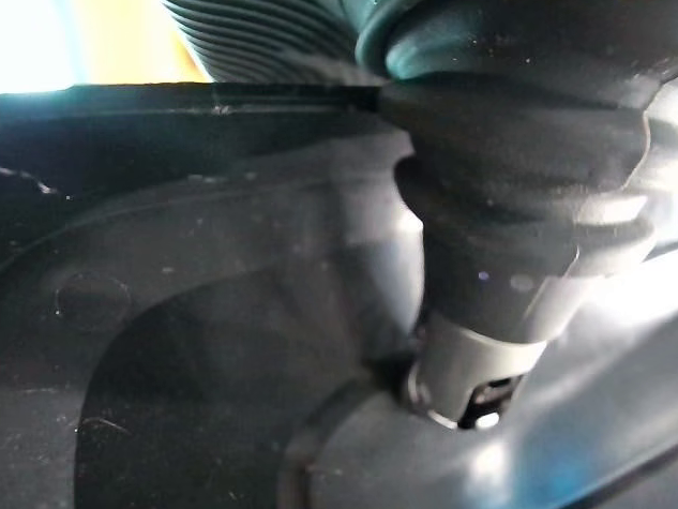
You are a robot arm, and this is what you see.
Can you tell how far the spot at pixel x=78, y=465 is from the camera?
about 4 in

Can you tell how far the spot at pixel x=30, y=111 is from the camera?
about 3 in

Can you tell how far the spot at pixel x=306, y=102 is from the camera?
about 4 in

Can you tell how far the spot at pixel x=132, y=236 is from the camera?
about 4 in

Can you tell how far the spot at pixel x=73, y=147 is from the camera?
about 3 in

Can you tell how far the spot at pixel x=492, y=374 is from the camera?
about 3 in

